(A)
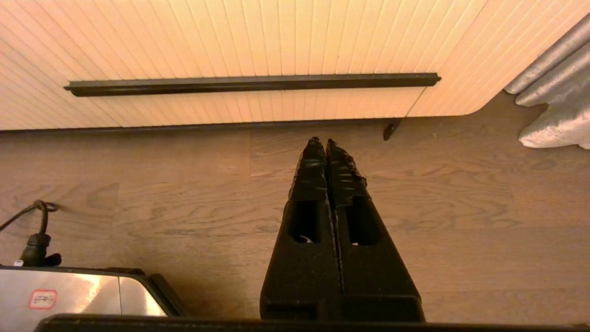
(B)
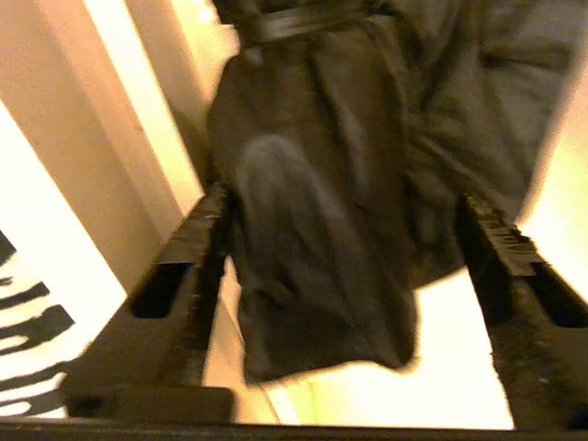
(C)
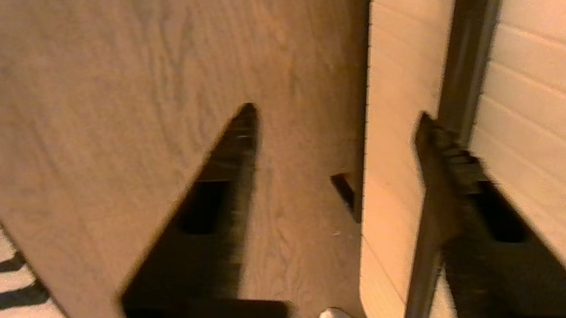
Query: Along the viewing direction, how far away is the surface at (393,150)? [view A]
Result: around 69.0 cm
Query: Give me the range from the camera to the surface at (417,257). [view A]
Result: around 61.1 cm
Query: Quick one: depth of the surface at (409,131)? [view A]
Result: around 70.8 cm
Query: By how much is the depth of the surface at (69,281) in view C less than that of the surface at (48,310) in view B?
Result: 13.7 cm
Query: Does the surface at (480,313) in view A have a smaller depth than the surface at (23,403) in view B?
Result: yes
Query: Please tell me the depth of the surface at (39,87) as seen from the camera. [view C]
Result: around 37.0 cm
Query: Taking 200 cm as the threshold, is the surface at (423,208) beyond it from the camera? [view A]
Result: no
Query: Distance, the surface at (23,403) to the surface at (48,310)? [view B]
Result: around 28.9 cm
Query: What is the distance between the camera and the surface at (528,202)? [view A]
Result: around 64.4 cm
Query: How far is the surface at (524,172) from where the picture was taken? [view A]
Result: around 66.7 cm
